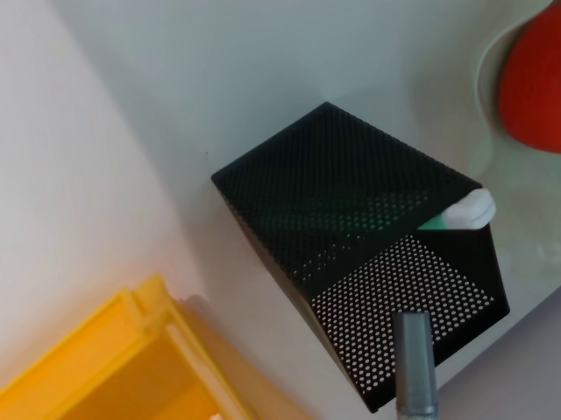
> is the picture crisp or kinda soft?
it's kinda soft and a bit blurry, especially toward the edges.
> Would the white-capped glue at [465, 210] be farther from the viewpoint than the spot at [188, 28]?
No
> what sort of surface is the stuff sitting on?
a plain, pale whitish surface
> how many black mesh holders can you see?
there's just one black mesh holder.
